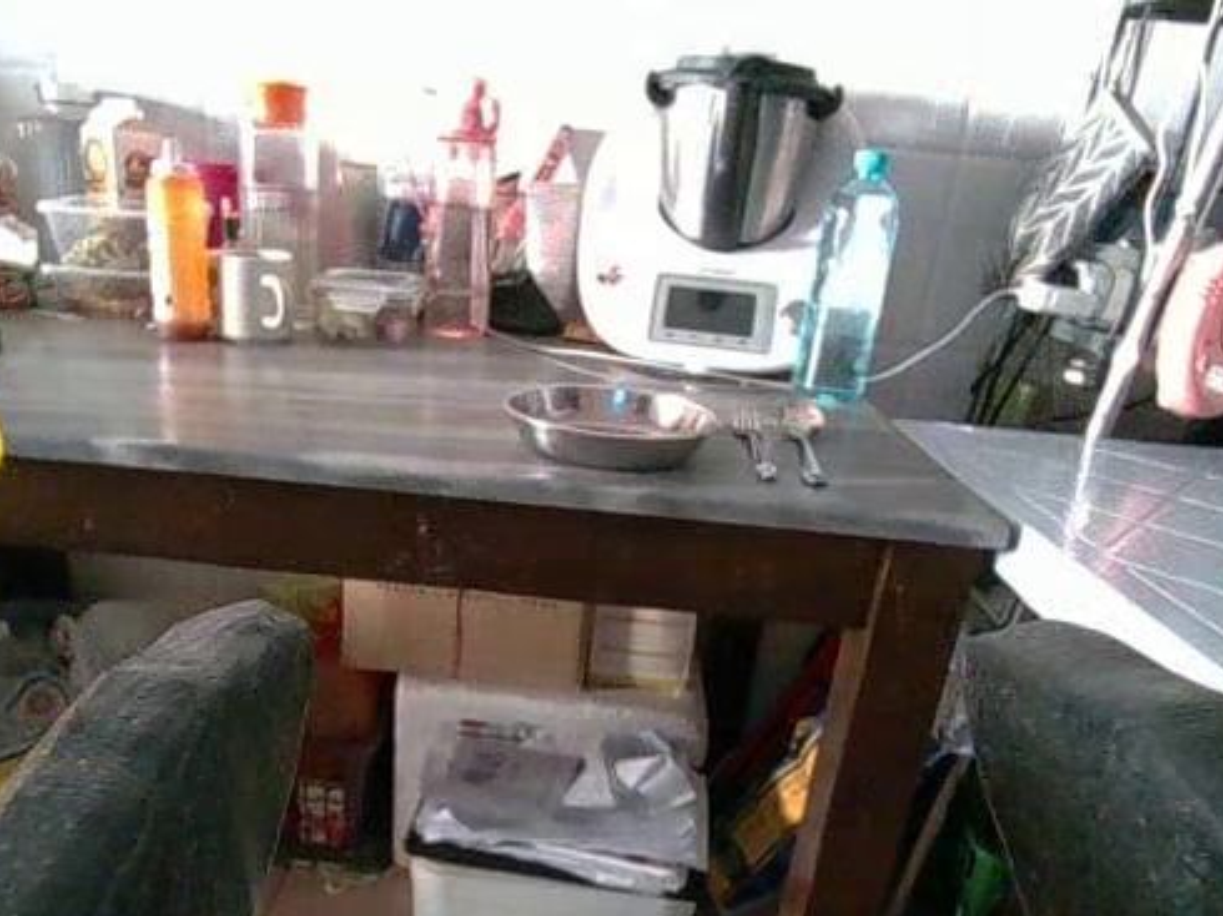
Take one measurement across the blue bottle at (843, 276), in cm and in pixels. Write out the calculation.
Real size ≈ 6.4 cm
Endpoints: (817, 271), (885, 285)
Apparent size = √((885 - 817)² + (285 - 271)²) = 69 px
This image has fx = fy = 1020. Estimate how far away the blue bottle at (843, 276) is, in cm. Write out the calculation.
Distance from the camera = focal length × real size / apparent size = 1020 × 6.4 / 69 = 94.6 cm
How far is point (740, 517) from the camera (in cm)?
66.8
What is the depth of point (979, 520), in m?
0.672
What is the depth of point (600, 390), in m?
0.794
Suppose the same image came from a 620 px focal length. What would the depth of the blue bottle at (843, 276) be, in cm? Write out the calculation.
Distance from the camera = focal length × real size / apparent size = 620 × 6.4 / 69 = 57.5 cm
